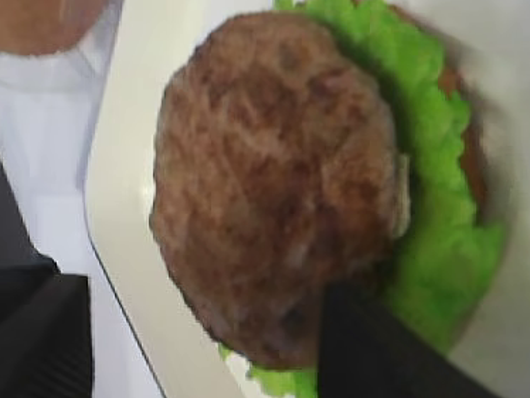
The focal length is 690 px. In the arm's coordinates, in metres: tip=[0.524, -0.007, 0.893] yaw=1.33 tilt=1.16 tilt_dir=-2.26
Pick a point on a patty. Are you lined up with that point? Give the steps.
Patty: pixel (278, 184)
Spot straight below the gripper: (431, 294)
Error right in the image ~ -0.025 m
Error up in the image ~ 0.023 m
Image right, in the arm's axes = (cos(yaw), sin(yaw)) = (cos(1.33), sin(1.33)) = (0.238, 0.971)
Image up, in the arm's axes = (-sin(yaw), cos(yaw)) = (-0.971, 0.238)
Move = error right * image right + error up * image up = -0.025 * (0.238, 0.971) + 0.023 * (-0.971, 0.238) = (-0.028, -0.019) m
Goal = tip + move = (0.524, -0.007) + (-0.028, -0.019) = (0.496, -0.026) m
Distance to move = sqrt((-0.028)**2 + (-0.019)**2) = 0.034 m
Lined up (within 0.02 m)? 0.034 >= 0.02, so no
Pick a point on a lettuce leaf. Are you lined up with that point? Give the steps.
Lettuce leaf: pixel (448, 255)
Spot straight below the gripper: (431, 294)
Error right in the image ~ 0.004 m
Error up in the image ~ 0.008 m
Image right, in the arm's axes = (cos(yaw), sin(yaw)) = (cos(1.33), sin(1.33)) = (0.238, 0.971)
Image up, in the arm's axes = (-sin(yaw), cos(yaw)) = (-0.971, 0.238)
Move = error right * image right + error up * image up = 0.004 * (0.238, 0.971) + 0.008 * (-0.971, 0.238) = (-0.007, 0.006) m
Goal = tip + move = (0.524, -0.007) + (-0.007, 0.006) = (0.517, -0.001) m
Distance to move = sqrt((-0.007)**2 + 0.006**2) = 0.009 m
Lined up (within 0.02 m)? 0.009 < 0.02, so yes
